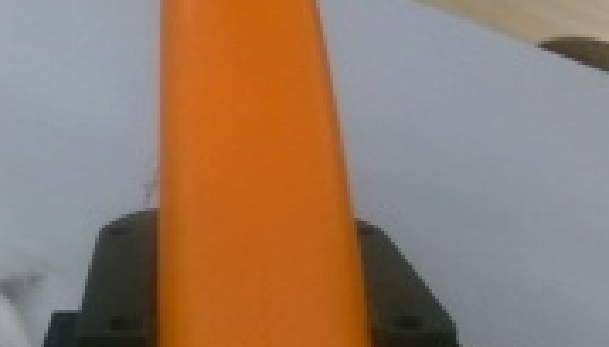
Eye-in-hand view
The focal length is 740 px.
Operator: Quick one: depth of pixel (52, 233)? In meters, please. Number only.
Robot: 0.189
Operator: In three-dimensional space, how far apart are pixel (549, 212) and pixel (5, 284)? In meters, please. Number only.
Robot: 0.148
Operator: What's the camera depth reading for pixel (42, 161)? In meters, please. Number only.
Robot: 0.204
